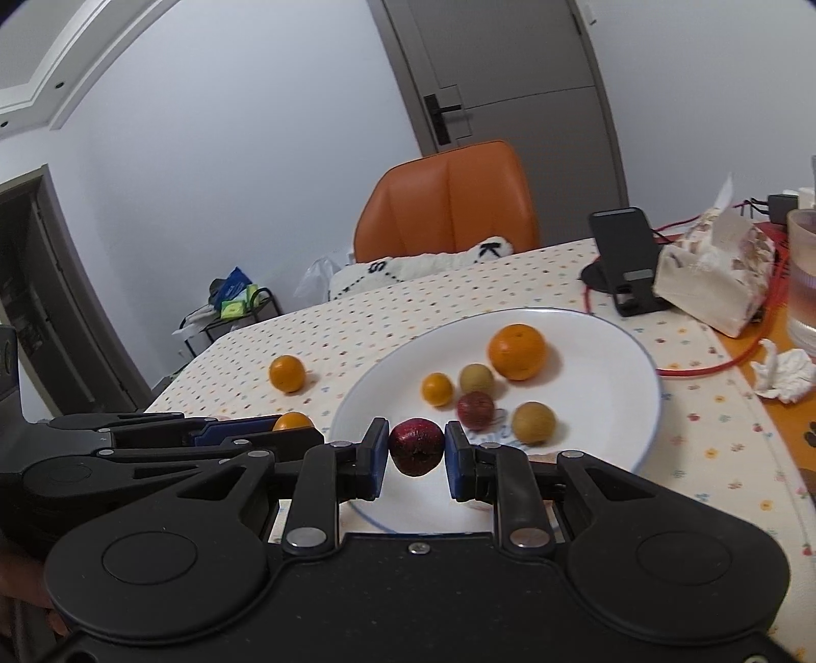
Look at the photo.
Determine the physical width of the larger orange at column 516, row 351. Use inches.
Around 1.6 inches
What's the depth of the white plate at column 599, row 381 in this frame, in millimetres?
Around 230 millimetres
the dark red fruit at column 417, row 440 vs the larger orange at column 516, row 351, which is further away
The larger orange
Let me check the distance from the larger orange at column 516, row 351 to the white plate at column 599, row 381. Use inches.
Around 2.4 inches
